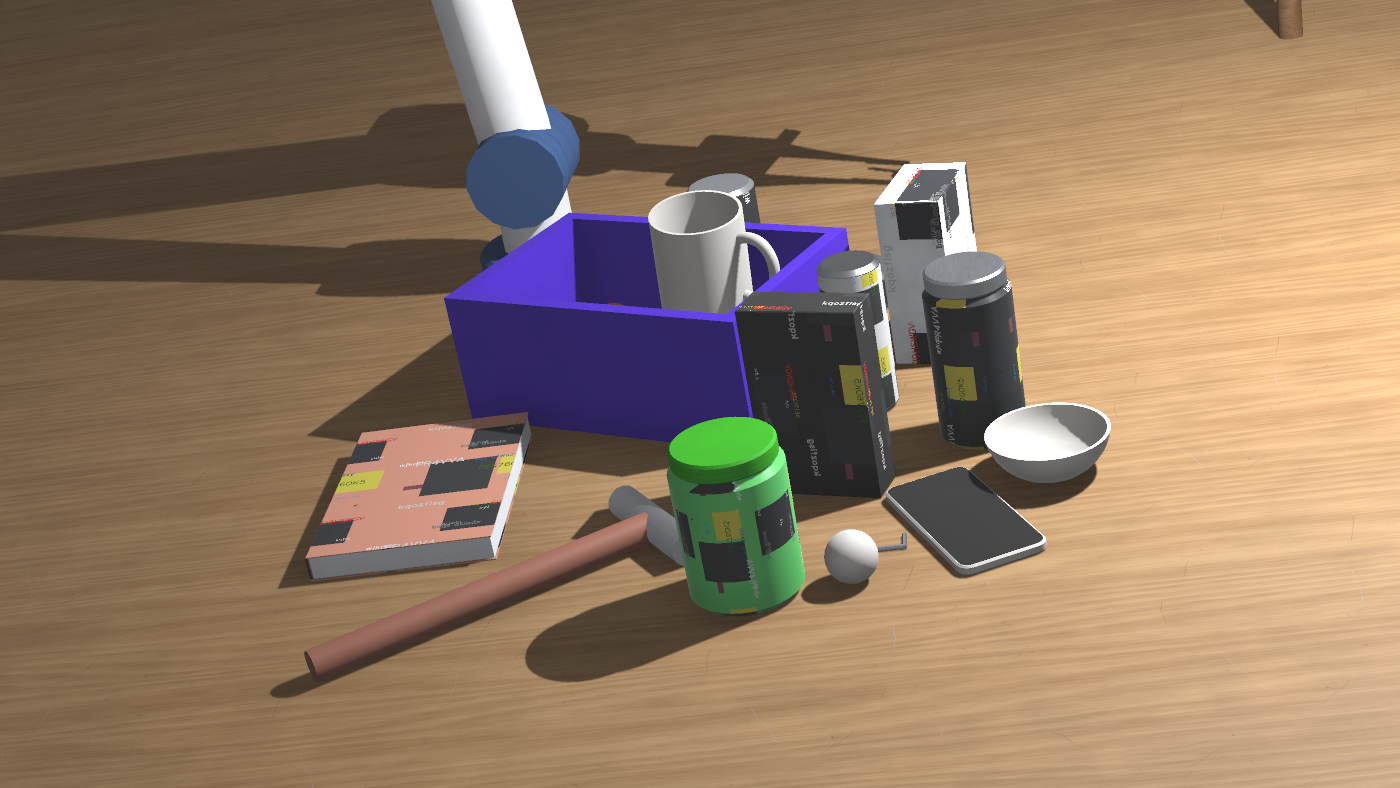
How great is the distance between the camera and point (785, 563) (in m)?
1.58

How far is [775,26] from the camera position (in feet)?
9.82

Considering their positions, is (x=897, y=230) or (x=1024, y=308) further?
(x=1024, y=308)

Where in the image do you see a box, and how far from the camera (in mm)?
[916,238], 1879 mm

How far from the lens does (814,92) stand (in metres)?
2.70

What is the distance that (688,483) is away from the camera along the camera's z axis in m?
1.56

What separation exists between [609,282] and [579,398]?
0.677 ft

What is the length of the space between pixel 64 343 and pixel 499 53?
58.7cm

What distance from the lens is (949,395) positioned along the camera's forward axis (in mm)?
1751

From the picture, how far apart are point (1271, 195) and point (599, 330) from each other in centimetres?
72.1

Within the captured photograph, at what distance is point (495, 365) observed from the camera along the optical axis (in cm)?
194.4

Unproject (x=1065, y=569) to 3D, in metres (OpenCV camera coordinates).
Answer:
(0.263, 0.126, 1.578)

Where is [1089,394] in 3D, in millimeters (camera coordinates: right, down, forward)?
(324, 0, 1824)

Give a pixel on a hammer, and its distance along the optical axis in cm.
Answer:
[504,585], 165.5 cm

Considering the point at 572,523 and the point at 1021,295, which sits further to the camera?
the point at 1021,295

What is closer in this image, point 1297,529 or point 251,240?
point 1297,529

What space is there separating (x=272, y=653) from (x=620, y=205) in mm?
911

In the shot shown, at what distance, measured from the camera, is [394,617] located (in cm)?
162.8

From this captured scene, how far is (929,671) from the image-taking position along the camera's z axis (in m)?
1.49
